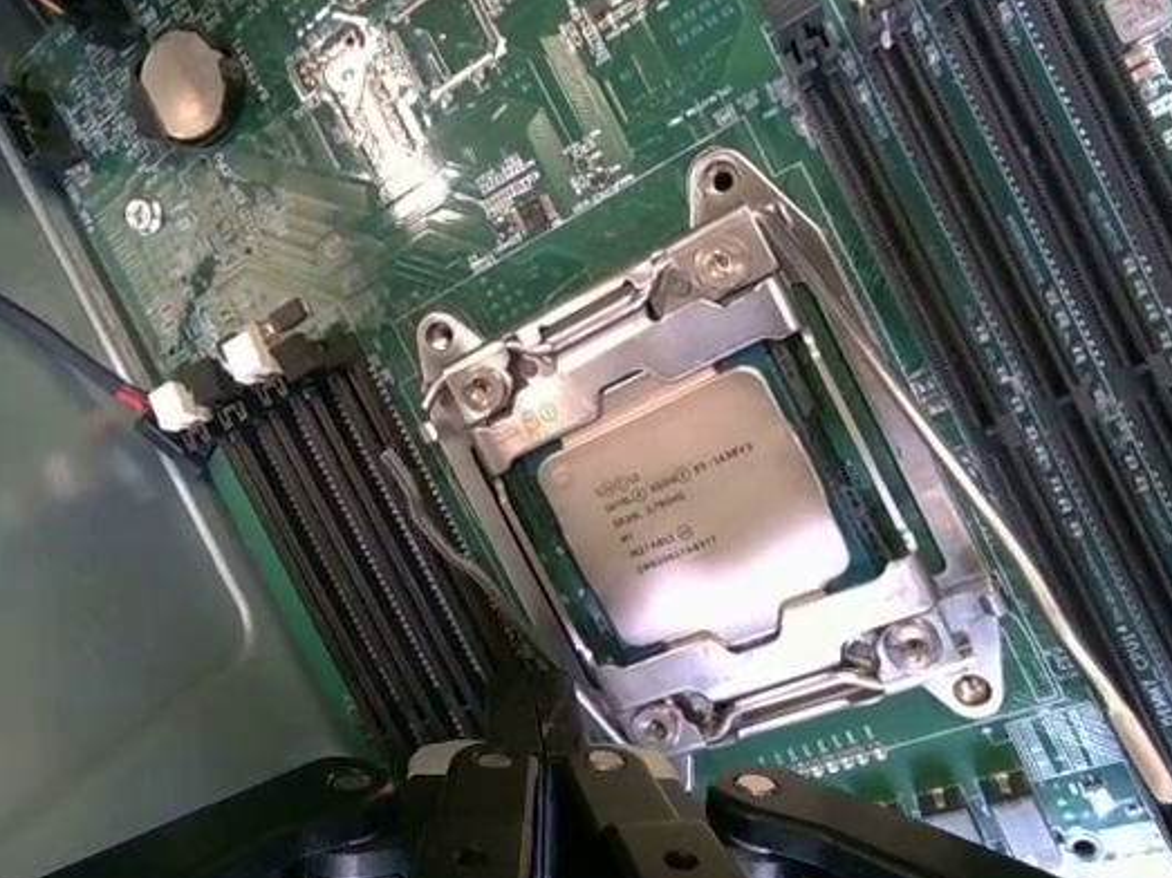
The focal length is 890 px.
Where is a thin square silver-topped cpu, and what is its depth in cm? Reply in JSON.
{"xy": [702, 511], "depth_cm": 14.8}
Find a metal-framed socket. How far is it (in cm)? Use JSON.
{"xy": [487, 388], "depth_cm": 15.9}
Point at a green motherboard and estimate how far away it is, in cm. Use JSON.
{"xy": [287, 225], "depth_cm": 17.2}
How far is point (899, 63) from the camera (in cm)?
12.7
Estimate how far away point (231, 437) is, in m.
0.180
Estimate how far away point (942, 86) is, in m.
0.127
